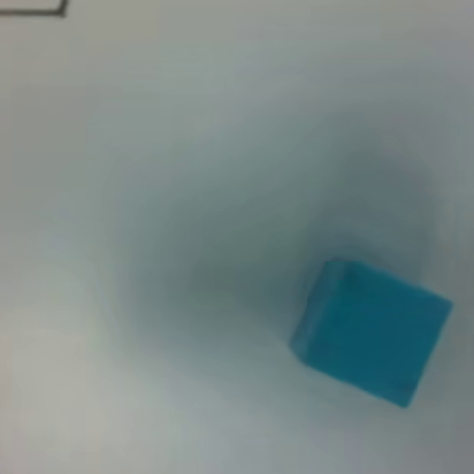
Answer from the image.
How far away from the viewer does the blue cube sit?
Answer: 236 mm
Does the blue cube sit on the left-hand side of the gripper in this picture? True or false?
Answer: False
